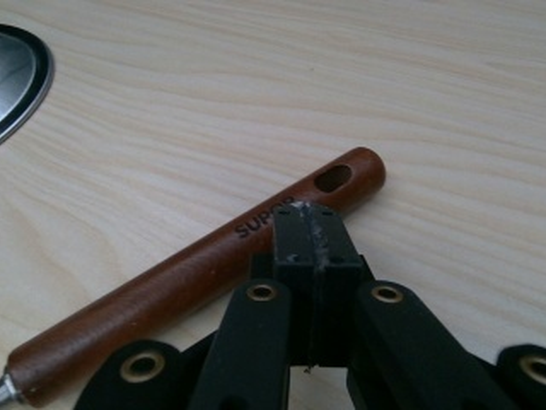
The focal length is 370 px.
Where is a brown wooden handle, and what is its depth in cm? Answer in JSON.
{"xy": [62, 356], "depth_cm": 9.6}
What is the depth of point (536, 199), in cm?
13.4
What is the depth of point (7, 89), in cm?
18.8
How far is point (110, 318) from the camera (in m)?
0.10
